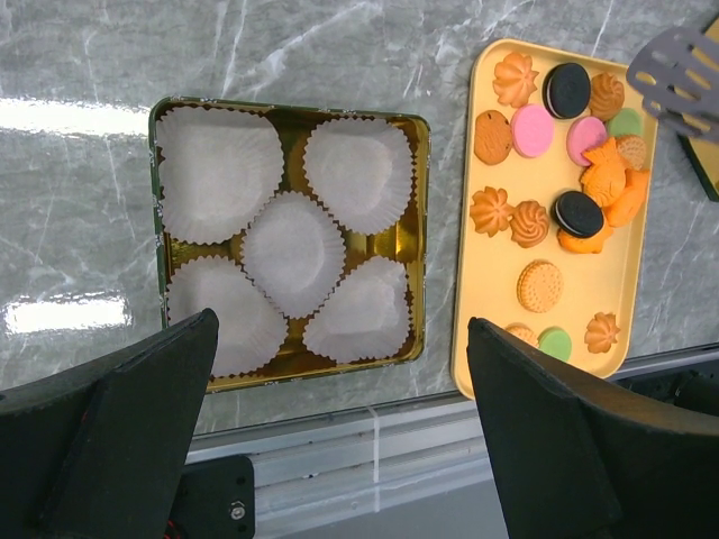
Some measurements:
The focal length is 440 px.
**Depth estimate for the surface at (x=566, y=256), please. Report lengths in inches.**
16.6

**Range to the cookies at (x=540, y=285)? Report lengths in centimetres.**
40.3

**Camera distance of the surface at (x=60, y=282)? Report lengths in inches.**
10.6

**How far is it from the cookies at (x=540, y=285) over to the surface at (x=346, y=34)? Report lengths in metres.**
0.269

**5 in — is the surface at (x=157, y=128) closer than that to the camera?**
No.

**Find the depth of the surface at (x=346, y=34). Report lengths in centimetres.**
31.2

